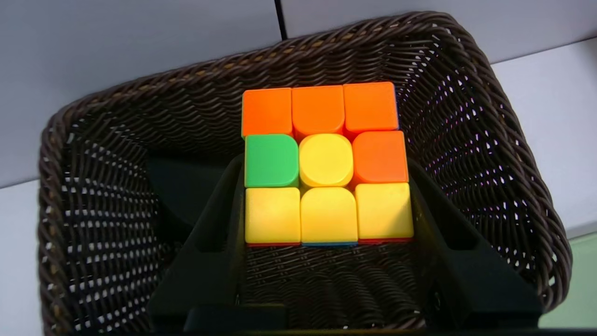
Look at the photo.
Question: Which of point (31, 302) and point (178, 39) is at the greater distance from the camera?
Answer: Point (31, 302), it's more distant.

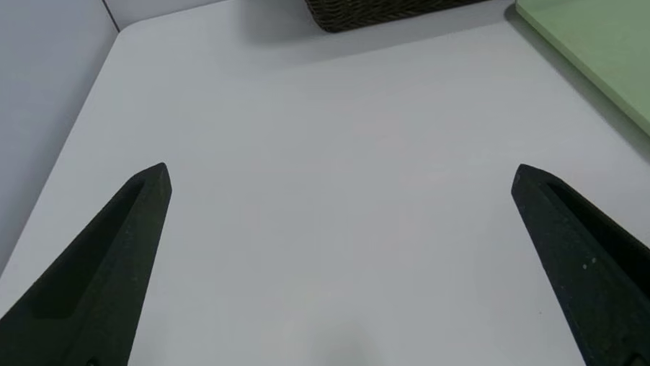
Question: Which of point (543, 250) and point (543, 50) is at the greater distance from the camera?
Answer: Point (543, 50), it's more distant.

